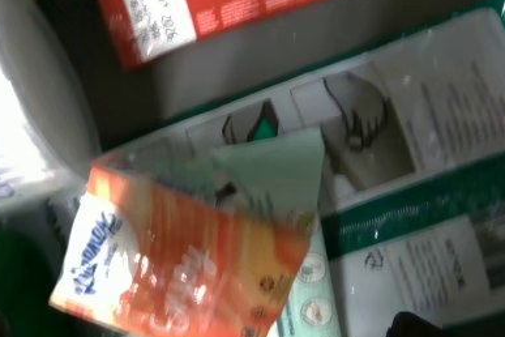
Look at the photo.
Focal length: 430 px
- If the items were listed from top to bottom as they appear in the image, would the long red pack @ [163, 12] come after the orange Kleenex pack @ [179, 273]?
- No.
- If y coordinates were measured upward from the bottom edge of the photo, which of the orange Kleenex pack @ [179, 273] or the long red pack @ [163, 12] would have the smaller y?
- The orange Kleenex pack.
